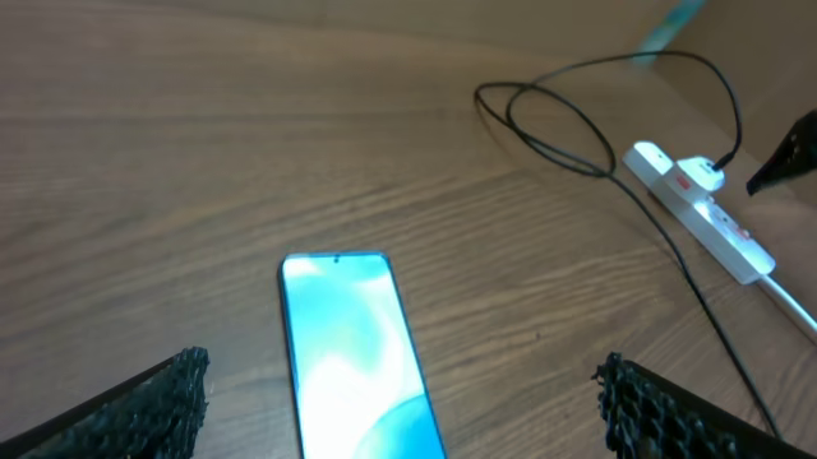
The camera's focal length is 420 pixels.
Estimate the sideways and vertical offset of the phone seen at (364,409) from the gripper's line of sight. 24 mm left, then 115 mm down
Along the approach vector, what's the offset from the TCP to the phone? roughly 89 mm
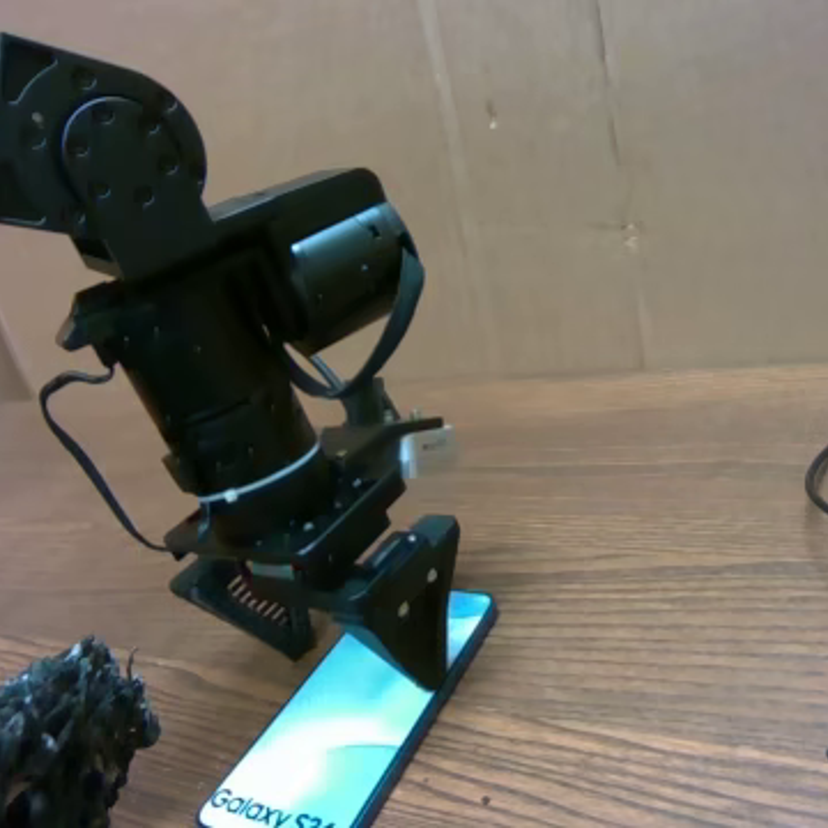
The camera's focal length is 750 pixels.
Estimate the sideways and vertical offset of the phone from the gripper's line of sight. 81 mm left, then 205 mm down
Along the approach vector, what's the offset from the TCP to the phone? roughly 161 mm
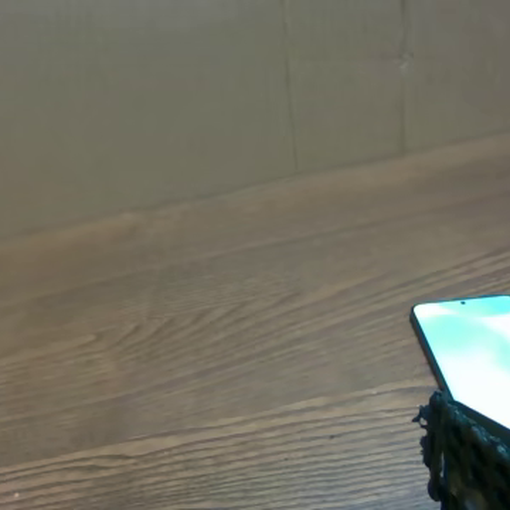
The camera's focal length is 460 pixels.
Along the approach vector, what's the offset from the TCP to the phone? roughly 151 mm
